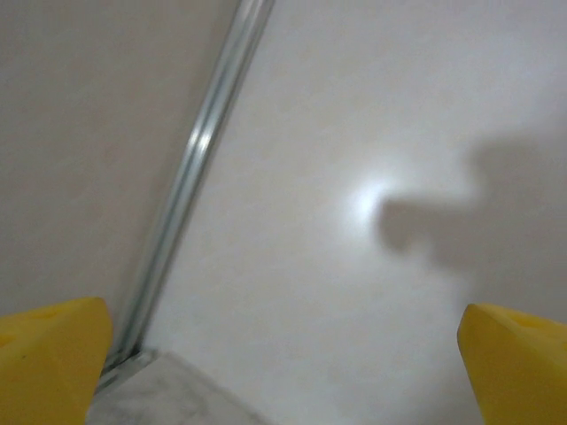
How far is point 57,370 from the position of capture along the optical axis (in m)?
0.07

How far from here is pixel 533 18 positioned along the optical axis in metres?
0.38

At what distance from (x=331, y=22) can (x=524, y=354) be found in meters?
0.48

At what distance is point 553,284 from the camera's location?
1.271 ft

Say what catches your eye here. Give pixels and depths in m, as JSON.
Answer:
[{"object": "metal post", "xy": [199, 159], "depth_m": 0.513}]

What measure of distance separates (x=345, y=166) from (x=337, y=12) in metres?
0.20

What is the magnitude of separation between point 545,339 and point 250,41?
497mm

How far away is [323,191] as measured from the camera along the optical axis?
0.47 m

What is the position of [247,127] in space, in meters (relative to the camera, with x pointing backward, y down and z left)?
(-0.506, -0.121, 0.051)

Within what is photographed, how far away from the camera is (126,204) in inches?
17.92

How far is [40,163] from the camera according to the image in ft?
1.05

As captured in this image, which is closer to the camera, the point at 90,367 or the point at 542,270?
the point at 90,367

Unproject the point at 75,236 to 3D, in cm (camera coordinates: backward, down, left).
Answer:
(-40.0, 3.0, 24.0)

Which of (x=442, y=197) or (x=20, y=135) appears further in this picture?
(x=442, y=197)

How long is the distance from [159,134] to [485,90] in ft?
1.32

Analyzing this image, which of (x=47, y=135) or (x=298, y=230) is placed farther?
(x=298, y=230)

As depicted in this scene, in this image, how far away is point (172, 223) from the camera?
53.5cm

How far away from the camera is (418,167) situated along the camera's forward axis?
1.403 feet
